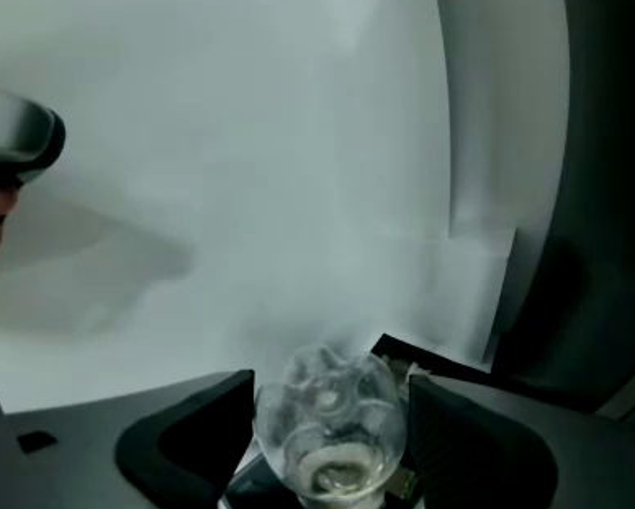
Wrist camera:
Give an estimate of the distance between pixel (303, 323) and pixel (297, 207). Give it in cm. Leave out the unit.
18.3

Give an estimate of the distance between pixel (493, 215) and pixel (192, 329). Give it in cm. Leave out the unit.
49.7

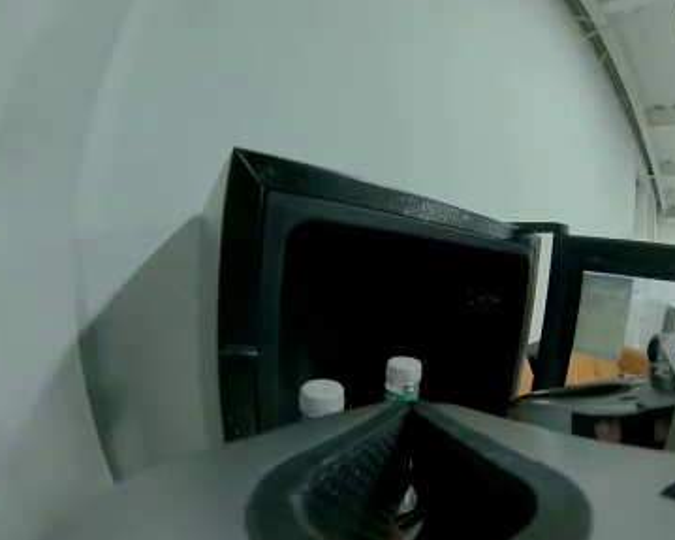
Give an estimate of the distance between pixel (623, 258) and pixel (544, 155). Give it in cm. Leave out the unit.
99.8

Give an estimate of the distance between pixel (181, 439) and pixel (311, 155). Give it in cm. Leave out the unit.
58.4

